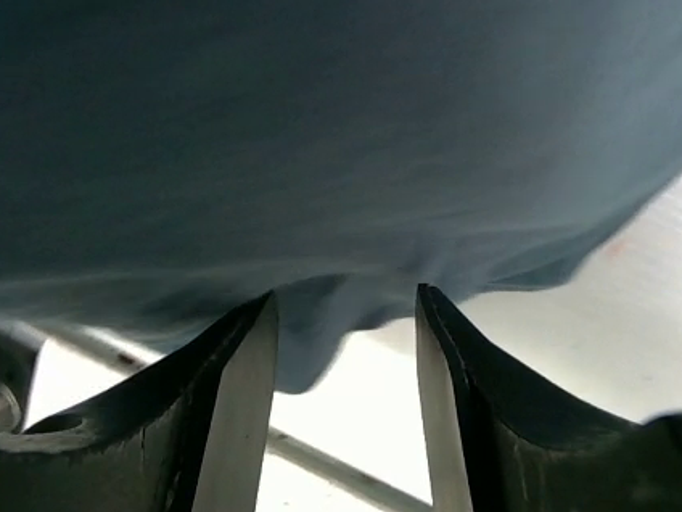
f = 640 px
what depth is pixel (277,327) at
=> around 14.5 centimeters
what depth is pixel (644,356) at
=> around 23.8 centimeters
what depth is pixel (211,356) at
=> around 10.3 centimeters
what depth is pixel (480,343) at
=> around 10.8 centimeters
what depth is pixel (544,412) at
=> around 7.8 centimeters
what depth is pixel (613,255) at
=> around 23.2 centimeters
